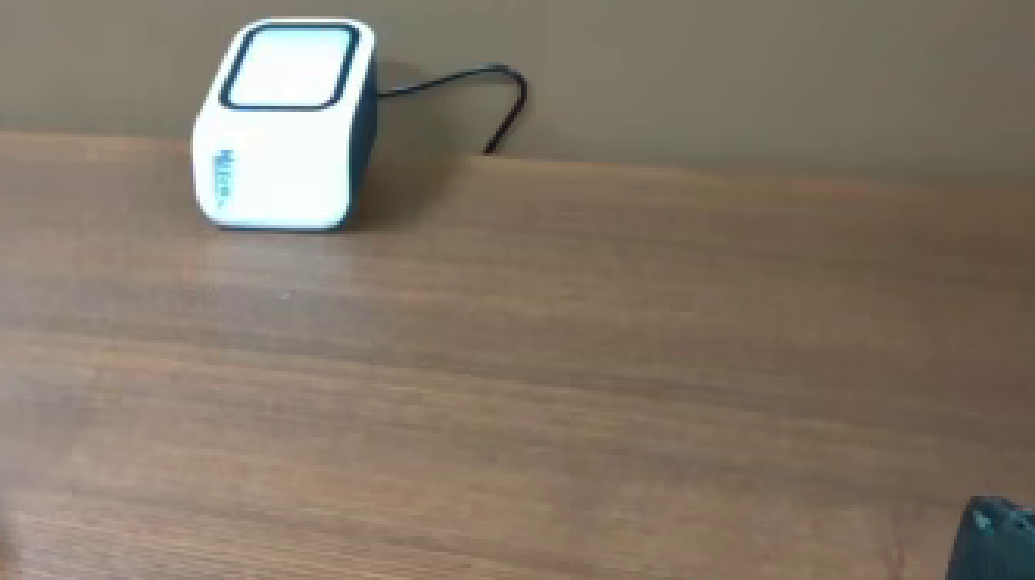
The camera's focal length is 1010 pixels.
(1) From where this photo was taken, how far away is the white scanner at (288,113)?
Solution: 55.7 centimeters.
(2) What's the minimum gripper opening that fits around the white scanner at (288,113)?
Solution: Maybe 10.0 centimeters.
